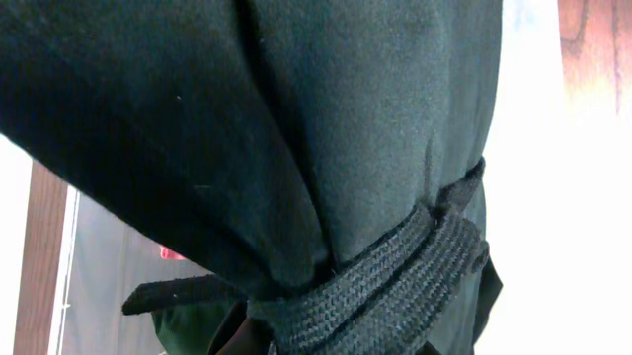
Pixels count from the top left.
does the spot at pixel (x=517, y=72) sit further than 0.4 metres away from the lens no
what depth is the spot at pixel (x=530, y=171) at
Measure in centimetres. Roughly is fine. 28 centimetres
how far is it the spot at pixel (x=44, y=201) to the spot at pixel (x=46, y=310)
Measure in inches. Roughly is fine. 5 inches
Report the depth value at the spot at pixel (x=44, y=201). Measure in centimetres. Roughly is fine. 36 centimetres
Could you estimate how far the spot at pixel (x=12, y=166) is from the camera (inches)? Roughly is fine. 14 inches
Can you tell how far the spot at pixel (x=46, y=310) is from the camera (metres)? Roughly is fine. 0.34 metres
